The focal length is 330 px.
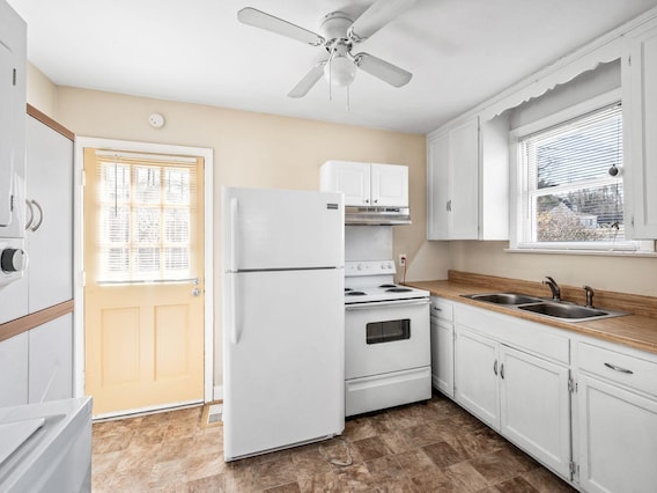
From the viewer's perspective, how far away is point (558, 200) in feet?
8.29

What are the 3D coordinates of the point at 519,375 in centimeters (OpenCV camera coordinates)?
(117, 79, 200)

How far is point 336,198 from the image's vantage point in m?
2.26

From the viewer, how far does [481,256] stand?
10.5ft

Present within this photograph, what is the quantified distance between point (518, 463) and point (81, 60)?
12.1 feet

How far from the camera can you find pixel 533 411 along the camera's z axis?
6.23 feet

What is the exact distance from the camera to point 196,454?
6.93ft

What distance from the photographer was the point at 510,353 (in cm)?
206

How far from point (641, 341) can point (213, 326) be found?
8.92 feet

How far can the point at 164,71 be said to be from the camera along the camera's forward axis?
7.45ft

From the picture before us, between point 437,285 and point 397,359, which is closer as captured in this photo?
point 397,359

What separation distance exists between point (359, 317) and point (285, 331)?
0.66 m

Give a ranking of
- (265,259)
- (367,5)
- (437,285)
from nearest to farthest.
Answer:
(367,5) → (265,259) → (437,285)

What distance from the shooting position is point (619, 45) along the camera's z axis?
1766 millimetres

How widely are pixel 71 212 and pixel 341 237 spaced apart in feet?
5.67

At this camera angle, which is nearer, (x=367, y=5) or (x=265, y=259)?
(x=367, y=5)

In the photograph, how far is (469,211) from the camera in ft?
9.55

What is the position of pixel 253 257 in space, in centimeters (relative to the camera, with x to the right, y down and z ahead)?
(-46, 7, 204)

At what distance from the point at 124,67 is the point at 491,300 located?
3219 mm

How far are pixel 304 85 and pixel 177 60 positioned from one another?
88 centimetres

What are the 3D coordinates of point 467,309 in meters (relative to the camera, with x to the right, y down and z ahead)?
(1.04, 0.47, 2.44)

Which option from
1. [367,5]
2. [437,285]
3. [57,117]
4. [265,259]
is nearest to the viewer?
[367,5]

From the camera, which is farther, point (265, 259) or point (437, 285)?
point (437, 285)
